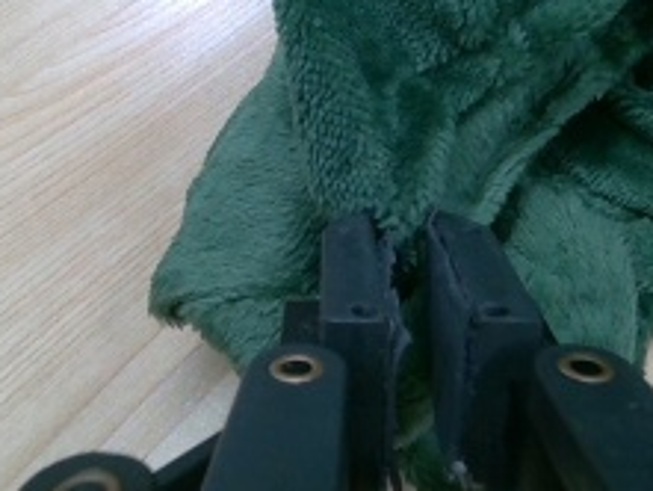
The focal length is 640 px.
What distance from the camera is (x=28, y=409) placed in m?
0.160

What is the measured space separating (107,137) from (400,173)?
4.94 inches

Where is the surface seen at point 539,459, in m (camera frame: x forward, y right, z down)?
(0.073, 0.024, 0.024)

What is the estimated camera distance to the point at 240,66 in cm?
21.1

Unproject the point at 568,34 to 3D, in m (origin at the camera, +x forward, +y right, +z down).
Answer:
(0.114, 0.044, -0.038)

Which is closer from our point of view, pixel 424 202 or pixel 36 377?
pixel 424 202

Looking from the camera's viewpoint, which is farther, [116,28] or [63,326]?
[116,28]

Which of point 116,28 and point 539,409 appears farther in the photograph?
point 116,28

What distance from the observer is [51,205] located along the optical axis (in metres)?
0.189

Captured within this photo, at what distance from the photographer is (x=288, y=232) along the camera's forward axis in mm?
102

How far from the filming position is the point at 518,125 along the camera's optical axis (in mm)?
121

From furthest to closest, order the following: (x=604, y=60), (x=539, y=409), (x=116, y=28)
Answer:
1. (x=116, y=28)
2. (x=604, y=60)
3. (x=539, y=409)

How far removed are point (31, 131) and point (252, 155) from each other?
0.120m

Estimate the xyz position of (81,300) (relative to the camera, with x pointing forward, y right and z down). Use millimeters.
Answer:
(174, -66, 15)

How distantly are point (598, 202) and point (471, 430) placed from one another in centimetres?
9.0

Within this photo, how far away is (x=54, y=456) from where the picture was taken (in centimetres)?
15.4

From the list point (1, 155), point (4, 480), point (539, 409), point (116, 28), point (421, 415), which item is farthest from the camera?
point (116, 28)

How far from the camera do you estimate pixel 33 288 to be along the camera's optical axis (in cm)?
17.6

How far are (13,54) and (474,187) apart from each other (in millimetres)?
180

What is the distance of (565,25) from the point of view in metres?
0.113

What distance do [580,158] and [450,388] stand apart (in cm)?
9.1

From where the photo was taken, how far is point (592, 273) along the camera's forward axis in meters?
0.114

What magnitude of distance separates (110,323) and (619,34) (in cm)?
14.0
